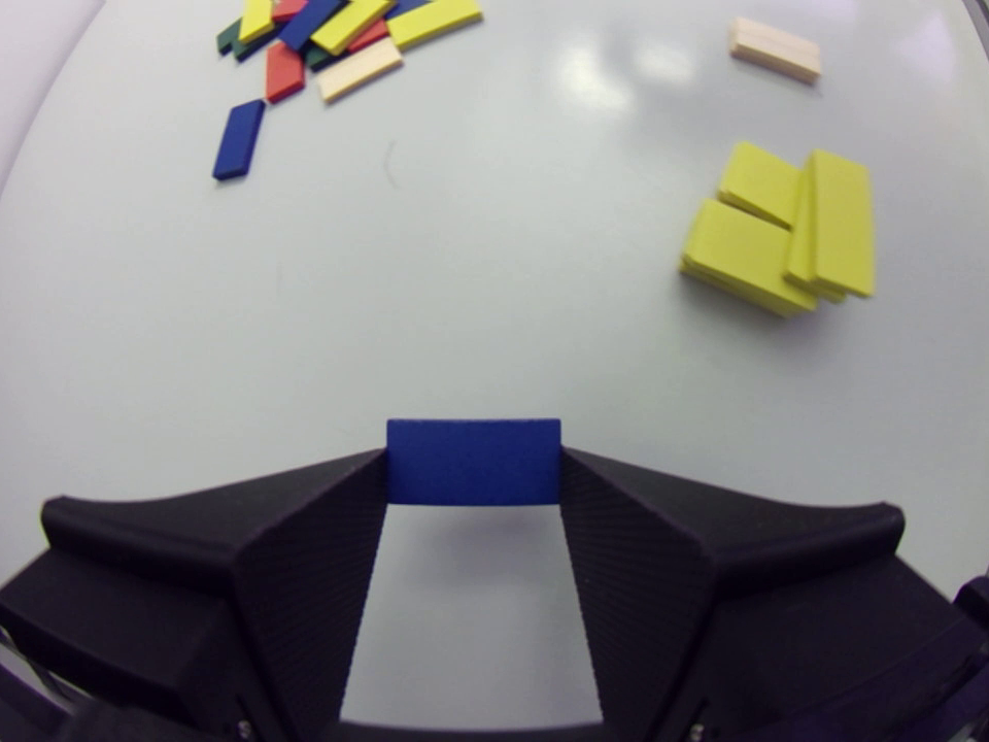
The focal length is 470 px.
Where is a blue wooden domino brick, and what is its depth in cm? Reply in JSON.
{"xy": [465, 462], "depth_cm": 14.1}
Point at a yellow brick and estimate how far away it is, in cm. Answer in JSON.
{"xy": [433, 19], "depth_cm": 17.7}
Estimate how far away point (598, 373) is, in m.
0.144
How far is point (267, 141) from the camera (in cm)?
19.5
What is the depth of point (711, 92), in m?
0.148
